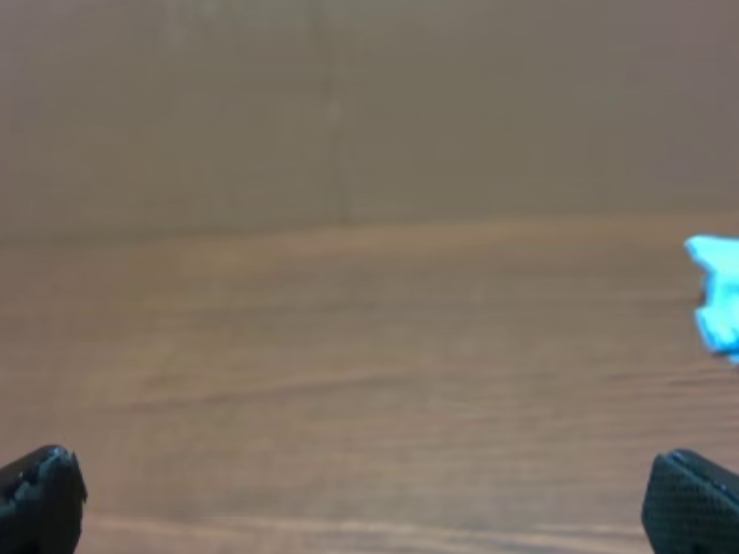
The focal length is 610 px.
In this photo, of pixel 543,19 and pixel 298,380, the one closer to the camera is pixel 298,380.
The distance from the camera to pixel 81,203 is 67.9 cm.
Pixel 412,373 has a depth from the camera of 41.9 cm.
Measured point to point, pixel 333,137 and pixel 298,380 are 27.8 cm apart.
Looking through the camera, pixel 333,137 is about 60.6 cm away.
Measured point to point, pixel 543,19 and pixel 81,203 are 52.3 cm apart.
